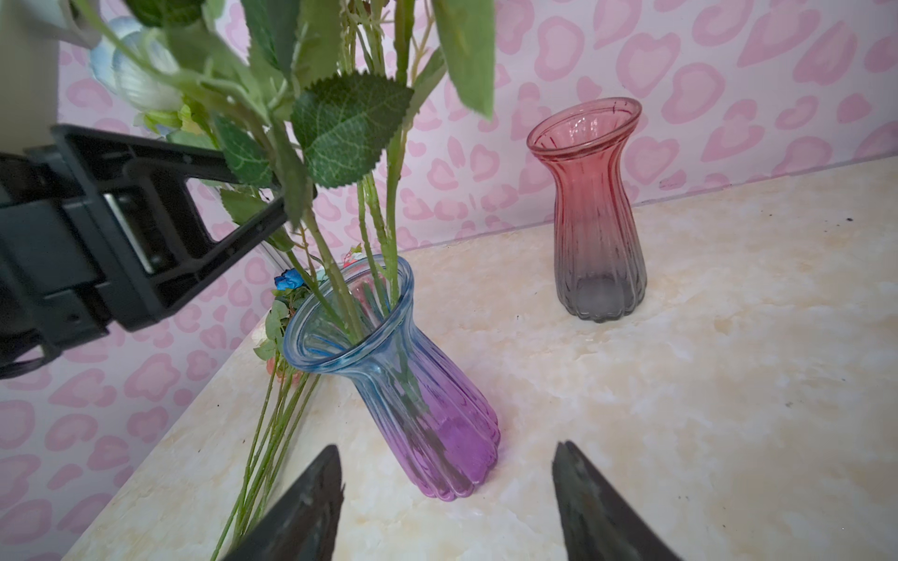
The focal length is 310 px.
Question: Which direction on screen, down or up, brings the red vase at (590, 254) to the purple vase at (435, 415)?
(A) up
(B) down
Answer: B

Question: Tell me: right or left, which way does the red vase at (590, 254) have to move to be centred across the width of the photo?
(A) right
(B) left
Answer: B

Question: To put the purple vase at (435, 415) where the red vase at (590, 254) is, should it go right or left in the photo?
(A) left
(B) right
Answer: B

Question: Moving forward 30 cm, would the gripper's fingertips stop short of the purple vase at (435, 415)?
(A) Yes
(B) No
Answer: B

